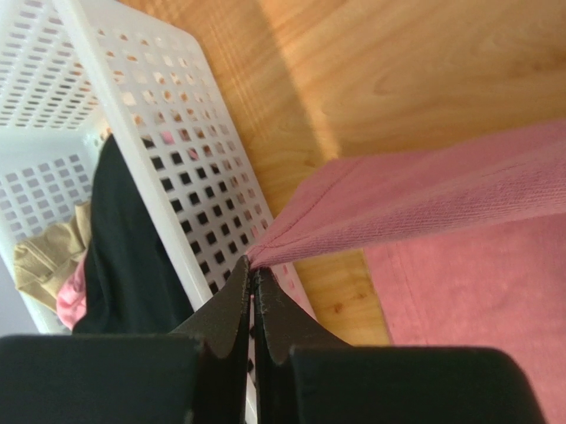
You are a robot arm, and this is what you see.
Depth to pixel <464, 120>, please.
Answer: I'd say 17.8 cm.
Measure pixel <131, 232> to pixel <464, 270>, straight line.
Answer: About 18.7 cm.
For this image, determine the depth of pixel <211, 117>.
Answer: Estimated at 22.1 cm.
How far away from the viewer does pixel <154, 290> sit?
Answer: About 22.0 cm from the camera.
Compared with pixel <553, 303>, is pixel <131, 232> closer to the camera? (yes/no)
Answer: No.
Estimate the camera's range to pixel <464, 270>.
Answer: Approximately 20.7 cm.
